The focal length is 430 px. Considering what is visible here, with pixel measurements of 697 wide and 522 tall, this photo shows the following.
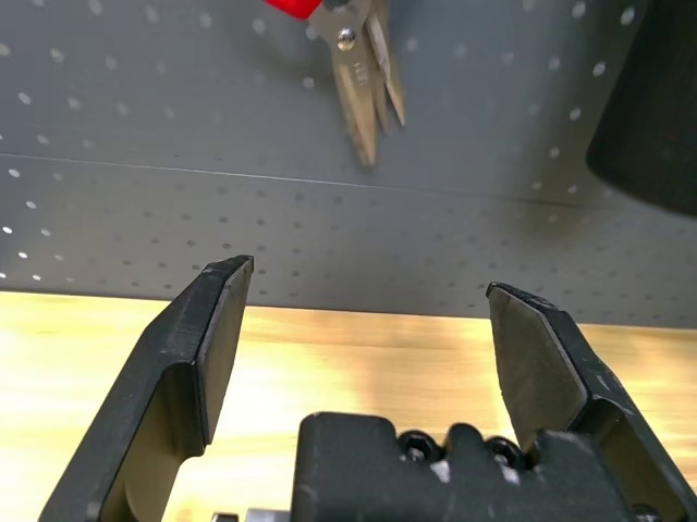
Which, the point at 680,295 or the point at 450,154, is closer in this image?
the point at 450,154

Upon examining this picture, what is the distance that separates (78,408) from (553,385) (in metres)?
0.305

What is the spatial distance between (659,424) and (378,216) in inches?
9.43

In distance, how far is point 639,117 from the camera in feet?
0.470

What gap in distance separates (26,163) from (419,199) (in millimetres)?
219

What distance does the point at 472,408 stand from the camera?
29.6 cm

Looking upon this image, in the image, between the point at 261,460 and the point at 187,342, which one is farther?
the point at 261,460

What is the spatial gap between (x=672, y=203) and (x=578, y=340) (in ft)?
0.294

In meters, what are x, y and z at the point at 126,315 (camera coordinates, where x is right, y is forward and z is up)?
(-0.170, 0.336, -0.041)

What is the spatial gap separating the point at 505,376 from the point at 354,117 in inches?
5.84

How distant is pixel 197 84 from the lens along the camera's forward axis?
0.672 ft

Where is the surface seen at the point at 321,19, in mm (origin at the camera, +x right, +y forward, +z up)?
(-10, 174, 99)

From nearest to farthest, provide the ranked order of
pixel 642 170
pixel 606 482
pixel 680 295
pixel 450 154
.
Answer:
1. pixel 606 482
2. pixel 642 170
3. pixel 450 154
4. pixel 680 295

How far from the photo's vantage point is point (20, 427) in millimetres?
277

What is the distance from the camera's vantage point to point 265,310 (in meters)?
0.337

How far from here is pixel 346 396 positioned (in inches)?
11.78

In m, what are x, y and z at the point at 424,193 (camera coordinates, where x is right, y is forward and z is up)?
(0.047, 0.257, 0.042)

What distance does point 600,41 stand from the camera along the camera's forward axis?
19.7 cm

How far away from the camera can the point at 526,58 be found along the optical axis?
0.661 ft

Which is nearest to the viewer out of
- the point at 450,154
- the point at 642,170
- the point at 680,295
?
the point at 642,170

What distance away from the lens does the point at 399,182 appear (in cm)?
25.0

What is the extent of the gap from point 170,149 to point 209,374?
0.181 meters

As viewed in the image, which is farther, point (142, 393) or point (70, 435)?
point (70, 435)
